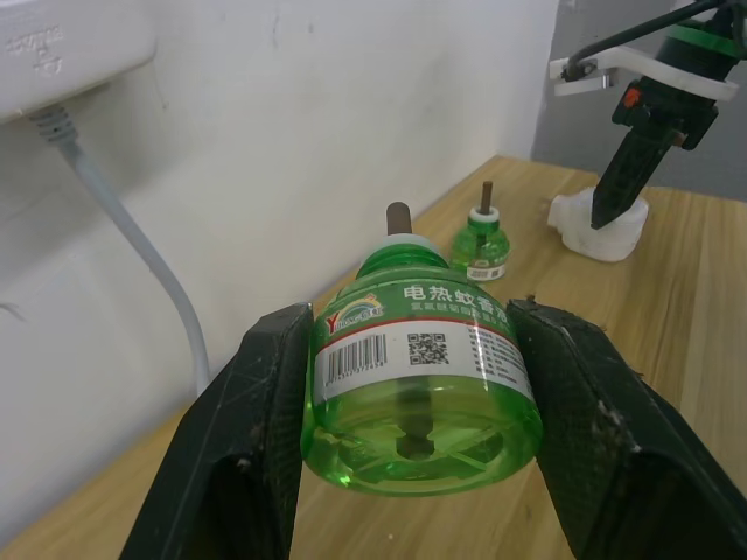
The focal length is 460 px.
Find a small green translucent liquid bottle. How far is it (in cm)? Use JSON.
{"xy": [421, 408], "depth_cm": 6.9}
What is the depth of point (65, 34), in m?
0.14
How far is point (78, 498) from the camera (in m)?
0.27
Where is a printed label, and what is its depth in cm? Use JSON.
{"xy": [416, 347], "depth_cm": 7.2}
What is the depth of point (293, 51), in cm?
33.1
